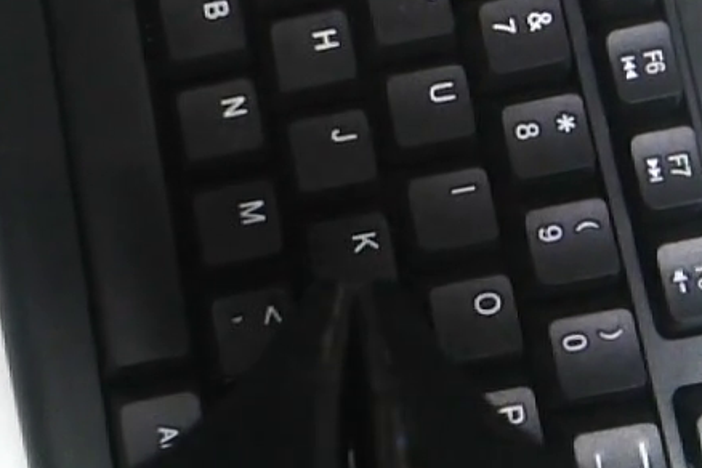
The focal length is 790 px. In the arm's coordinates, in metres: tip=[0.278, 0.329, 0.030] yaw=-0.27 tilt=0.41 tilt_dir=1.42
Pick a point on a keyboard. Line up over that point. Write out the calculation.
Keyboard: pixel (282, 47)
Where the gripper would land: (355, 358)
Offset right in the picture ≈ -0.014 m
Offset up in the picture ≈ 0.055 m
Picture right, in the arm's axes = (cos(yaw), sin(yaw)) = (cos(-0.27), sin(-0.27)) = (0.964, -0.267)
Picture up, in the arm's axes = (-sin(yaw), cos(yaw)) = (0.267, 0.964)
Move = offset right · picture right + offset up · picture up = -0.014 · (0.964, -0.267) + 0.055 · (0.267, 0.964) = (0.001, 0.057) m
Target = tip + move = (0.278, 0.329) + (0.001, 0.057) = (0.279, 0.386) m
Distance to move = √(0.001² + 0.057²) = 0.057 m
Lined up before the move (within 0.02 m)? 0.057 ≥ 0.02, so no
